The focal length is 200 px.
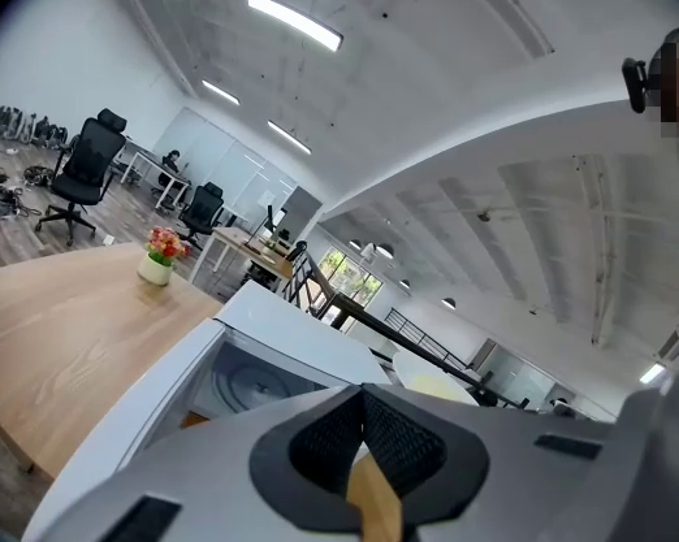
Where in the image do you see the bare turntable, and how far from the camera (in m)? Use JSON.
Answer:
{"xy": [246, 385], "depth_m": 0.430}

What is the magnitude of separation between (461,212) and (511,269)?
185.9 cm

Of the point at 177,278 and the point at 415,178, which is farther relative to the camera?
the point at 415,178

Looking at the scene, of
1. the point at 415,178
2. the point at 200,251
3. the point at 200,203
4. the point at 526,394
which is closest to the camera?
the point at 415,178

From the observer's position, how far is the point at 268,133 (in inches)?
174.57

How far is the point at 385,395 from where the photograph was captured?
87 millimetres

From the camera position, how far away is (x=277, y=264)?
2.309 meters

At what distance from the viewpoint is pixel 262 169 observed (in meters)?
4.632

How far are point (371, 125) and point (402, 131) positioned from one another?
1.992ft

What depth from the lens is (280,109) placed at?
3.765 meters

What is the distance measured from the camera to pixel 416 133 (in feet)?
8.331

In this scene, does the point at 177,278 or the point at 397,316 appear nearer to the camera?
the point at 177,278

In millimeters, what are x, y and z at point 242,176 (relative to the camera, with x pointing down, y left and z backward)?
(-2390, 2440, -4493)

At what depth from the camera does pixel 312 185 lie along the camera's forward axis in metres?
5.096

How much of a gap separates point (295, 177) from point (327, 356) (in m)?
5.374

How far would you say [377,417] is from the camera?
8.2 cm

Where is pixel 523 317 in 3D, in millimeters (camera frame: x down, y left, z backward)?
(1298, -5334, -4227)

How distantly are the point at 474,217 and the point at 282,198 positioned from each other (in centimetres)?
446.3
